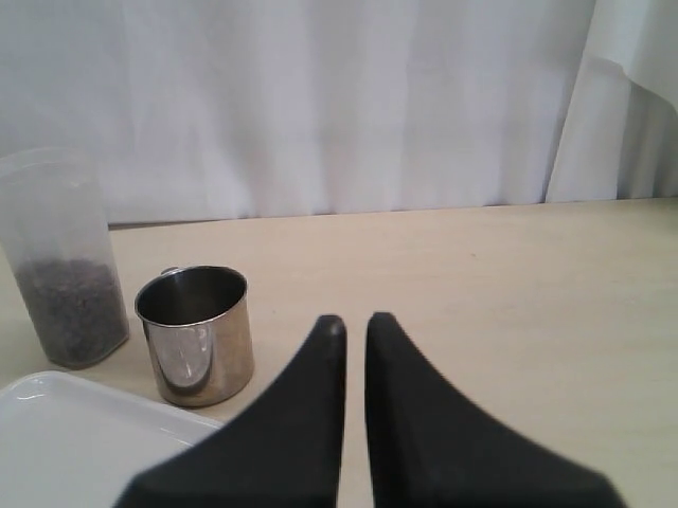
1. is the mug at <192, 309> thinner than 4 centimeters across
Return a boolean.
False
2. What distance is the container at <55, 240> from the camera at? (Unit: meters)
0.396 meters
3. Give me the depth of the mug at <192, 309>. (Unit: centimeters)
44.3 centimeters
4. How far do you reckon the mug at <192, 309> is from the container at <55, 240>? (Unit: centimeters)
11.6 centimeters
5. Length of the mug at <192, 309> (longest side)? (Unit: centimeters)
11.1 centimeters
